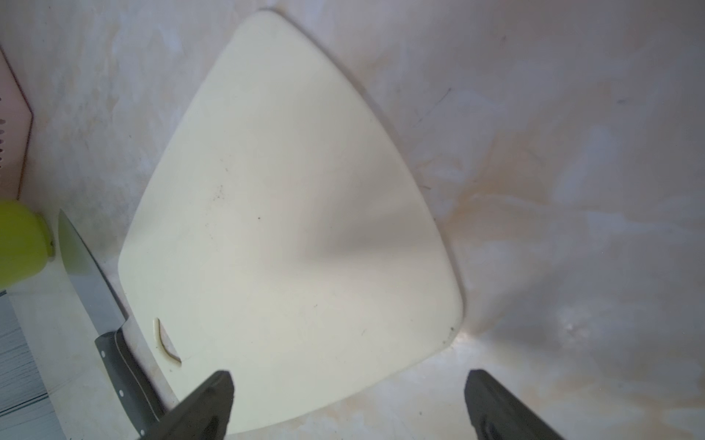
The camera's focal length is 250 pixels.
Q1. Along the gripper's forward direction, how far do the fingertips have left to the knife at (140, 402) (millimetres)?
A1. 90

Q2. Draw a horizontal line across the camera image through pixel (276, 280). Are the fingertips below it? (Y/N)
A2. Y

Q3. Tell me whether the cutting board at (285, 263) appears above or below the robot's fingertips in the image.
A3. above

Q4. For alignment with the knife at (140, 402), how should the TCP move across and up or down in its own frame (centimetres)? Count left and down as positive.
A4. +22.0, +18.1

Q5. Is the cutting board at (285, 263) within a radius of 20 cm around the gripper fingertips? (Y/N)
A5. Y

